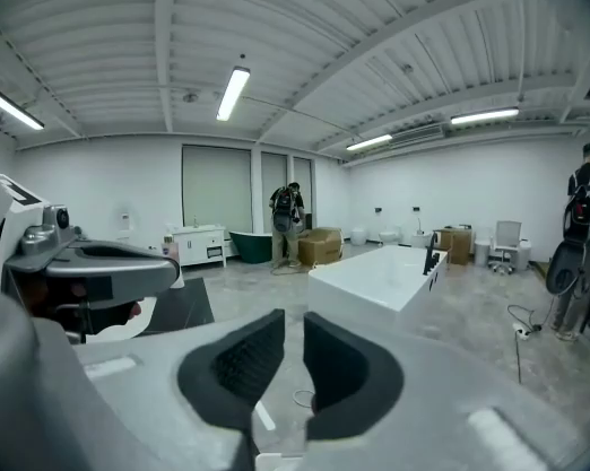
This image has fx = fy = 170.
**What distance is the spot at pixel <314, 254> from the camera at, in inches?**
Approximately 124.0 inches

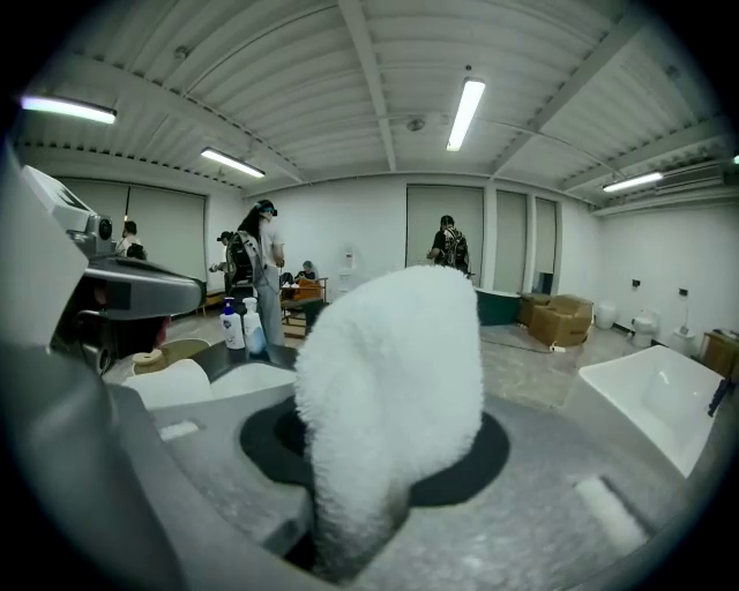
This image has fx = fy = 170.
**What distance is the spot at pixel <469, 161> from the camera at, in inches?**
Approximately 99.9 inches

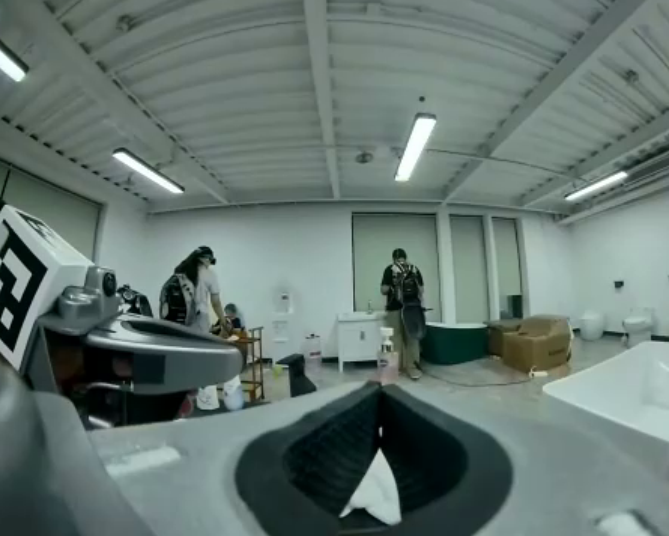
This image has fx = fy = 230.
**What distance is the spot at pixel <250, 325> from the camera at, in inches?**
Approximately 148.1 inches

